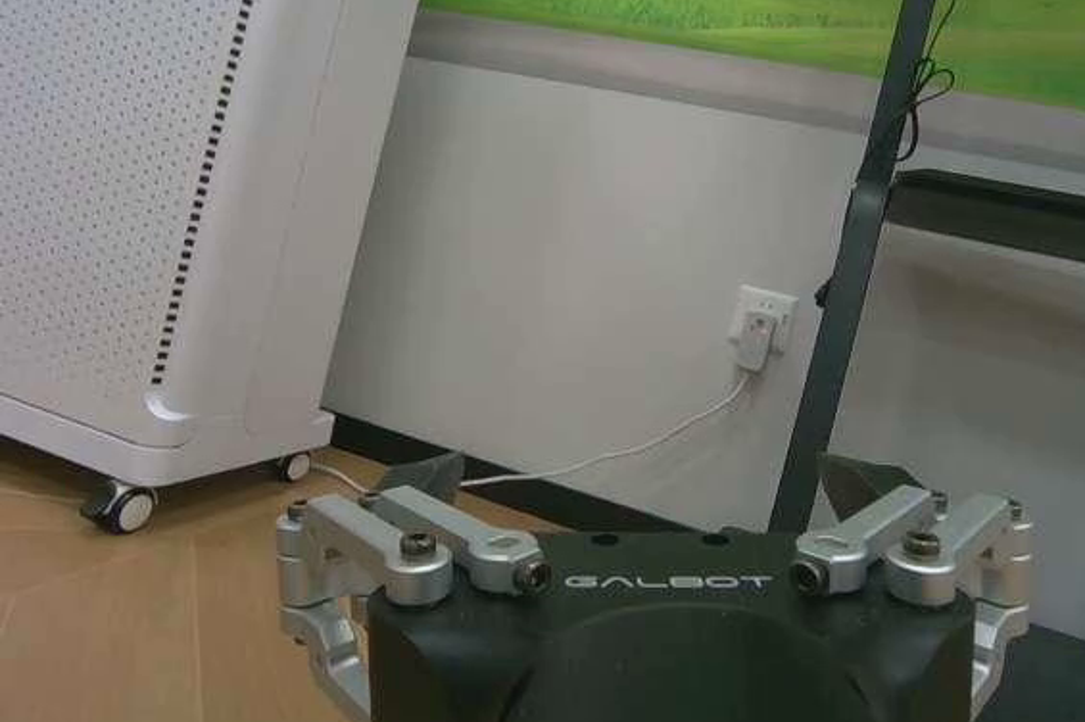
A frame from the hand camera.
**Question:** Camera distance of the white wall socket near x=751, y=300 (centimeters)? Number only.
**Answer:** 110.3

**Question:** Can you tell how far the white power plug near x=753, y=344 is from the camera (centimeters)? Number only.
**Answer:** 106.9

